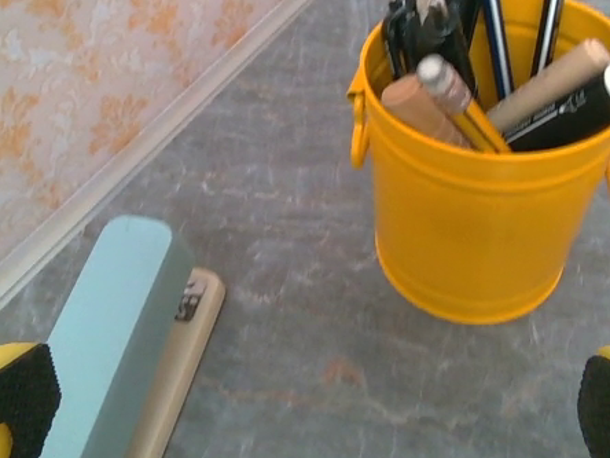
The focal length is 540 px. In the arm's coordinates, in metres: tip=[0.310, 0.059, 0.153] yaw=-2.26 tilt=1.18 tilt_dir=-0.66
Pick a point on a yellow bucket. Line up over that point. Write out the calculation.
Yellow bucket: pixel (491, 211)
Spot straight below the gripper: below the image
Gap right in the image ≈ 0.053 m
Gap up in the image ≈ 0.076 m
Image right, in the arm's axes = (cos(yaw), sin(yaw)) = (cos(-2.26), sin(-2.26)) = (-0.636, -0.772)
Image up, in the arm's axes = (-sin(yaw), cos(yaw)) = (0.772, -0.636)
Move = gap right × image right + gap up × image up = 0.053 × (-0.636, -0.772) + 0.076 × (0.772, -0.636) = (0.025, -0.089) m
New position = tip + move = (0.310, 0.059) + (0.025, -0.089) = (0.335, -0.030) m
Distance to move = √(0.025² + (-0.089)²) = 0.092 m
Lined up before the move (within 0.02 m)? 0.092 ≥ 0.02, so no
